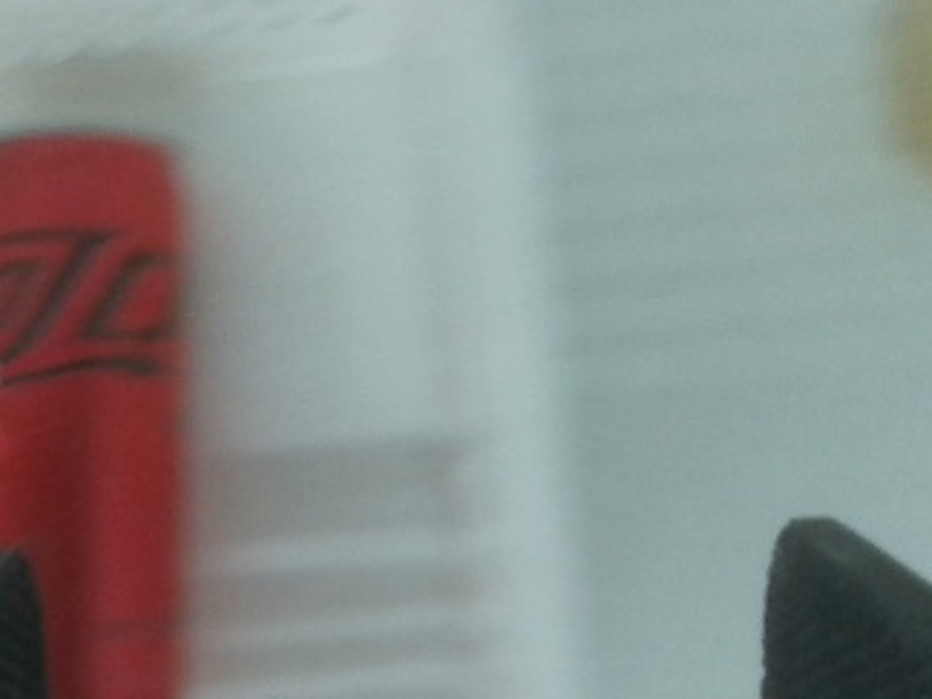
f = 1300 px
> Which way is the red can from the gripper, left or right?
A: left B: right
A
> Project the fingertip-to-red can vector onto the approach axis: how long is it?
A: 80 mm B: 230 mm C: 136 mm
C
